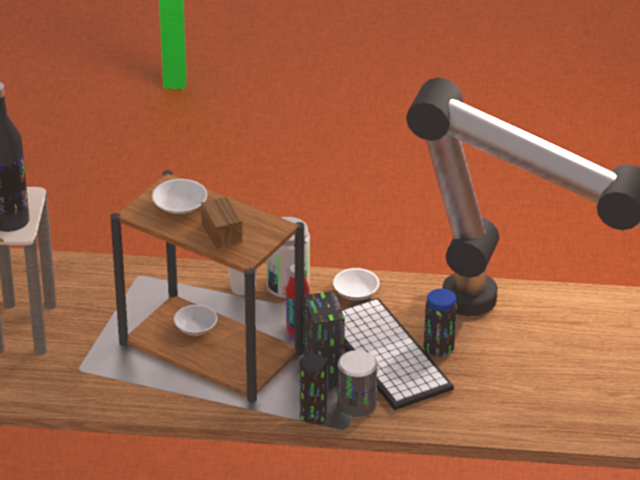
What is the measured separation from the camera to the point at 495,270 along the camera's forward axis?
571.6cm

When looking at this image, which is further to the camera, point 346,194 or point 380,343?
point 346,194

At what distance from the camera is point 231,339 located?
4169mm

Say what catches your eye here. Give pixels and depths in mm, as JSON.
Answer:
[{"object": "bowl", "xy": [179, 196], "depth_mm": 4032}]

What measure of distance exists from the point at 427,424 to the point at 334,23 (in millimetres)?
2914

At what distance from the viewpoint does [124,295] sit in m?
4.098

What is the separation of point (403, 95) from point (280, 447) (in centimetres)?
158.6

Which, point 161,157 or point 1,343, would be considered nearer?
point 1,343

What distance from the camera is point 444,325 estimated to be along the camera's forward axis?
409.7 cm

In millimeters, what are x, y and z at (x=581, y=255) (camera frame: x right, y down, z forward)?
(709, 42, 5770)

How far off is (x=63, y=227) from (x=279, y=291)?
5.597 ft

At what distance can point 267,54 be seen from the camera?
258.63 inches

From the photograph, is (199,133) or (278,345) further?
(199,133)

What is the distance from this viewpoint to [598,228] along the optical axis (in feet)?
19.248

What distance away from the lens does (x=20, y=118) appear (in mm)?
6283

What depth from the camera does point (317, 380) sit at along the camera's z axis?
3924 mm

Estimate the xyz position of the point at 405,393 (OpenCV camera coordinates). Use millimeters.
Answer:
(162, 291, 4037)

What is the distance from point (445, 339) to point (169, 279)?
22.42 inches
